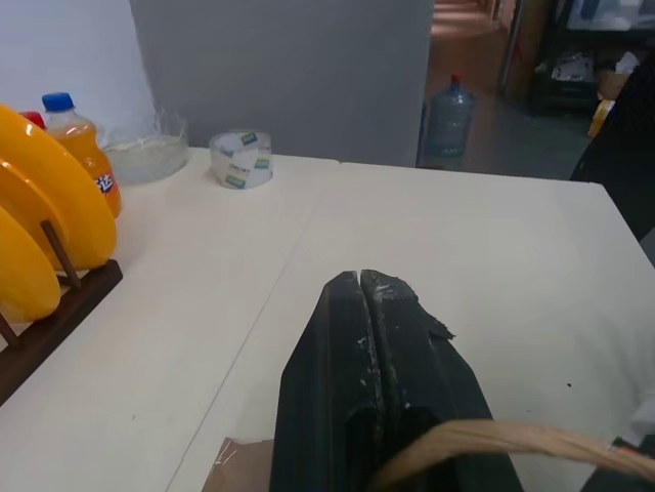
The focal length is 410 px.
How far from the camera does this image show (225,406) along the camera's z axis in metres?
0.32

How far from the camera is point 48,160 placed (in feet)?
1.08

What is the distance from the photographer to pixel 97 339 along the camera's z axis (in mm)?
375

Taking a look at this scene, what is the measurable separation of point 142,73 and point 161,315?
24.23 inches

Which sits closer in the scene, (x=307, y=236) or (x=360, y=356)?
(x=360, y=356)

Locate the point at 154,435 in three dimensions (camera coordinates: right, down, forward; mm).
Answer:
(-128, 137, 296)

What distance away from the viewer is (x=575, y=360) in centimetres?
34.7

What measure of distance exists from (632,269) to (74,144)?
670 mm

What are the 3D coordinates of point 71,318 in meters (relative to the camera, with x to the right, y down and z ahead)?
(-0.228, 0.061, 0.357)

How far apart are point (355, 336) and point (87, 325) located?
1.322 ft

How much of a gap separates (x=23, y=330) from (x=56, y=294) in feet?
0.15

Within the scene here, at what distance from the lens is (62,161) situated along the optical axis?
1.096ft

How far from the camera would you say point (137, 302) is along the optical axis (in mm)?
417

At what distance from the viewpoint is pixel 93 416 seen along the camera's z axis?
30.8 cm

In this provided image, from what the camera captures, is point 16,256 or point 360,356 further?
point 16,256

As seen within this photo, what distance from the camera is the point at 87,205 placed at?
359mm

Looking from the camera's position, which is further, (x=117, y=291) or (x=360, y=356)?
(x=117, y=291)

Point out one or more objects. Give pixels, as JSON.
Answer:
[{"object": "tan cord handle", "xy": [512, 441]}]
